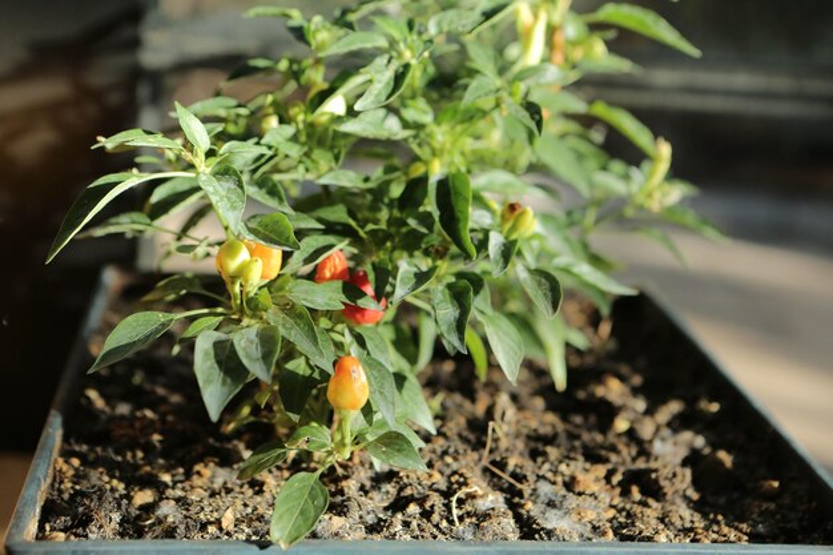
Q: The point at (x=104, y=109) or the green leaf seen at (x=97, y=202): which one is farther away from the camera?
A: The point at (x=104, y=109)
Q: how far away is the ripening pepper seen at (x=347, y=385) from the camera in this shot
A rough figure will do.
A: 53 cm
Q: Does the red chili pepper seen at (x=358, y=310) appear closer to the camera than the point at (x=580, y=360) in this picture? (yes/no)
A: Yes
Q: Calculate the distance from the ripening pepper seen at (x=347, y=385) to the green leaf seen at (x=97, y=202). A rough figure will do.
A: 11 cm
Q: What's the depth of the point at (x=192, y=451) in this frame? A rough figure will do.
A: 64 cm
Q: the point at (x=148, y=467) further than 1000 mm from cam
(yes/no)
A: No
